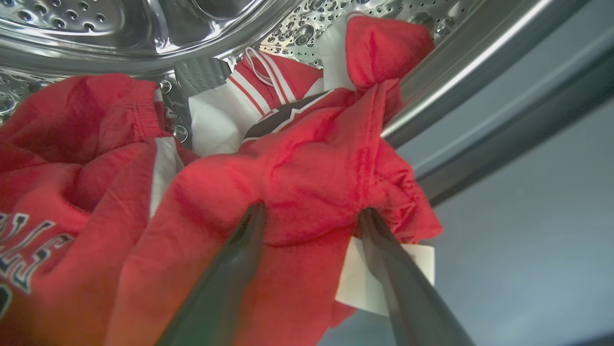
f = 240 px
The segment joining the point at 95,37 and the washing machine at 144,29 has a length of 44 millimetres.
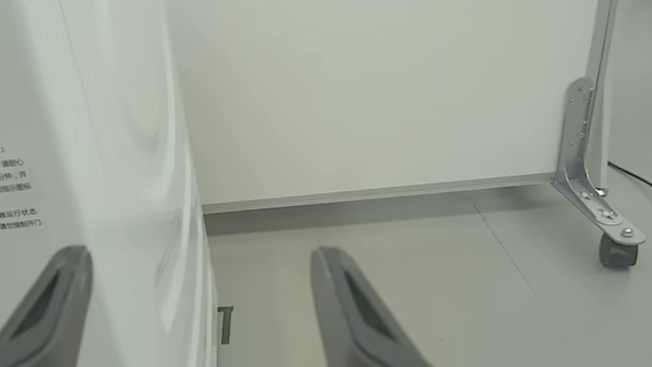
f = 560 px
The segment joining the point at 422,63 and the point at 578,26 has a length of 198 millimetres.
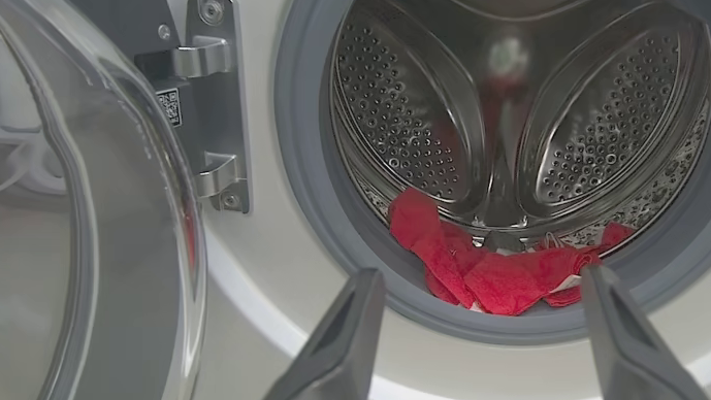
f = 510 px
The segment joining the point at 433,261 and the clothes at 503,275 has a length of 52 millimetres.
